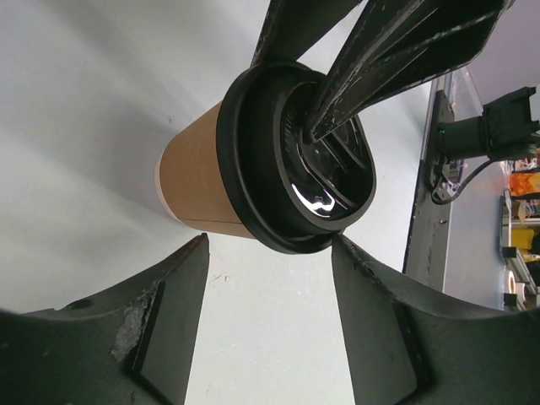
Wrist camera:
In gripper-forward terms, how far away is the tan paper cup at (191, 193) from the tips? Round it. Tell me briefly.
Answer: 3 cm more.
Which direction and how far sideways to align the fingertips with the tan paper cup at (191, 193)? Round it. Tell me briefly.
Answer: Maybe 4 cm left.
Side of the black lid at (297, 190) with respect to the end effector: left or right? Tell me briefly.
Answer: Right, judging by the image.
